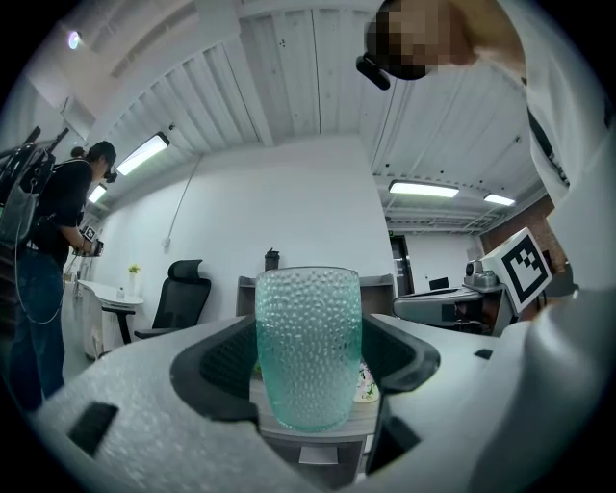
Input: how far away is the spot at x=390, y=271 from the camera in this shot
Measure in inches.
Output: 34 inches
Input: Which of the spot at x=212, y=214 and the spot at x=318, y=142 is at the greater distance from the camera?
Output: The spot at x=318, y=142
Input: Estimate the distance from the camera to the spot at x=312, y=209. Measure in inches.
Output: 42 inches
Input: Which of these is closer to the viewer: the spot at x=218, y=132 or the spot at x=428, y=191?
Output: The spot at x=218, y=132
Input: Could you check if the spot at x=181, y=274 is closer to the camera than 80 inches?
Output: Yep
